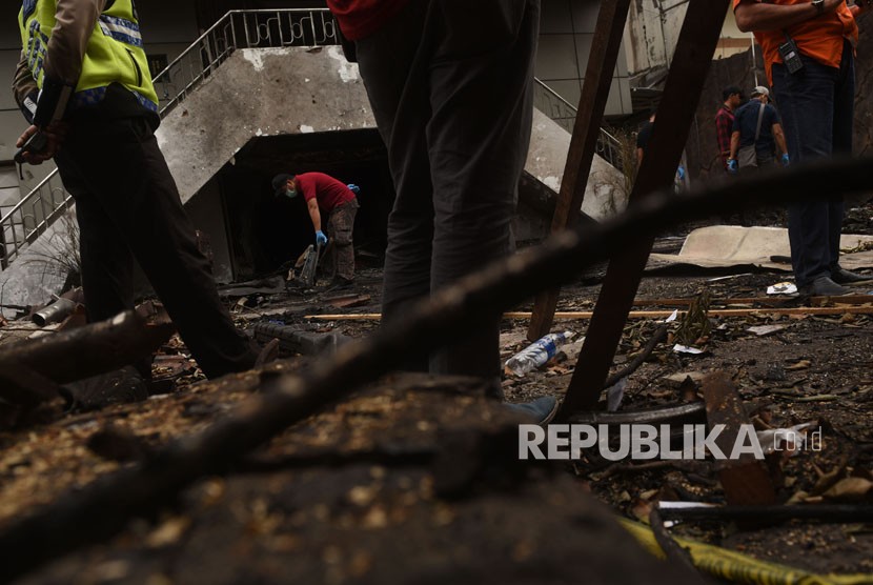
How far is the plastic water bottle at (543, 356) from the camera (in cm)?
253.3
